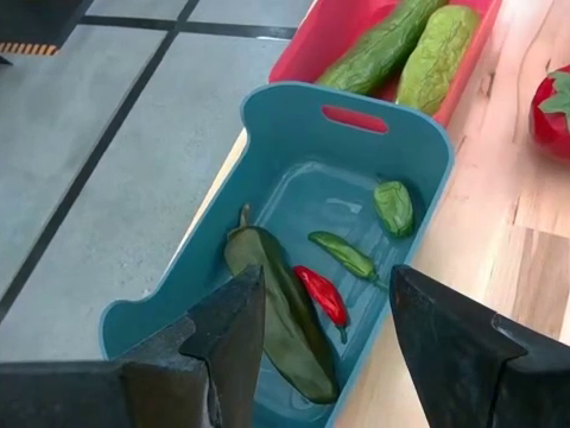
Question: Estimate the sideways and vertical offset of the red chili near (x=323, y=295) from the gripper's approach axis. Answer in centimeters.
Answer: right: 1.0; down: 8.1

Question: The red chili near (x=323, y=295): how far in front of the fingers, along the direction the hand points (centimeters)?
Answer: 12.8

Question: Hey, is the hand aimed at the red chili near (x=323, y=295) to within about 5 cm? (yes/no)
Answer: No.

